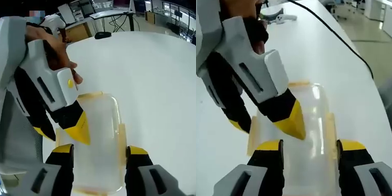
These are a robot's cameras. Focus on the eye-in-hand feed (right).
The distance from the camera to the spot at pixel (x=302, y=36) comes out to 15.9 inches.
The distance between the lens and the white table at (x=312, y=42) is 14.4 inches.
The spot at pixel (x=323, y=39) sits 14.3 inches from the camera.
The spot at pixel (x=282, y=71) has a depth from the camera of 3.0 inches.
From where the picture was taken, the spot at pixel (x=291, y=35) is about 17.1 inches away.
